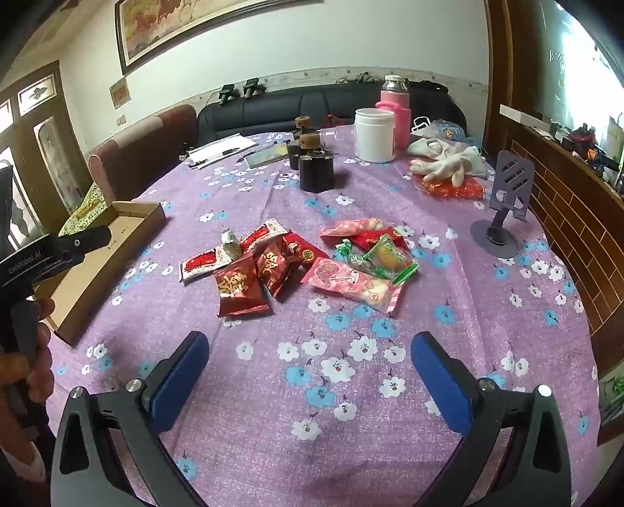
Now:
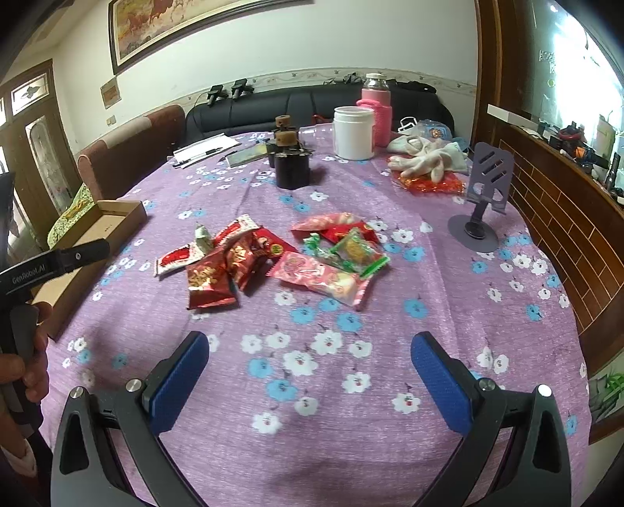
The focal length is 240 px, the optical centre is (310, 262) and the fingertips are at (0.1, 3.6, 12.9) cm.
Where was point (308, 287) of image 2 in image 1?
[343, 294]
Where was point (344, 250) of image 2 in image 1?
[376, 257]
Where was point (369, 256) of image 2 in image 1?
[401, 263]
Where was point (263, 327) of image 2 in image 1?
[298, 334]
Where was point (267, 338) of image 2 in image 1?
[303, 345]
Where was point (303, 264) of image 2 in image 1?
[336, 270]
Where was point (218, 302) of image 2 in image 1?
[251, 309]
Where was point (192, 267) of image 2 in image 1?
[220, 273]
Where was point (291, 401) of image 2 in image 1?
[330, 407]
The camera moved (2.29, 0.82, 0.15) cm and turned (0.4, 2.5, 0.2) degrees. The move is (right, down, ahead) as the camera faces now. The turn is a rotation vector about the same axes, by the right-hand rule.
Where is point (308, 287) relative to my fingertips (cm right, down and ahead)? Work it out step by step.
Match in image 1: (343, 294)
Lens distortion: small
Corrected for the turn = (343, 294) rotated by (-0.4, -2.5, -0.2) degrees = (333, 295)
Shift in x = 333 - 308 = 25 px
Pixels from centre = 333 - 310 = 23 px
Depth = (focal length · move right - pixels from centre · move ahead) / shift = (240 · 2.29 - 23 · 0.15) / 25 = (549.6 - 3.45) / 25 = 546.15 / 25 = 21.8 cm
Right of the camera = (x - centre x) · depth / focal length = (308 - 310) · 21.8 / 240 = -0.2 cm
Down from the camera = (y - centre y) · depth / focal length = (287 - 262) · 21.8 / 240 = 2.3 cm
From the fingertips = (right, down, depth) - fingertips = (-0.2, 2.3, 21.8) - (0.1, 3.6, 12.9) = (-0.3, -1.3, 8.9) cm
Between the fingers? no
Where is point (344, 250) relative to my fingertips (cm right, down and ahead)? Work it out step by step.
Match in image 1: (376, 257)
Lens distortion: too large to triangulate
Depth by eye ≈ 23.9 cm
Right of the camera = (x - centre x) · depth / focal length = (344 - 310) · 23.9 / 240 = 3.4 cm
Down from the camera = (y - centre y) · depth / focal length = (250 - 262) · 23.9 / 240 = -1.2 cm
From the fingertips = (right, down, depth) - fingertips = (3.4, -1.2, 23.9) - (0.1, 3.6, 12.9) = (3.3, -4.8, 11.0) cm
Between the fingers? no
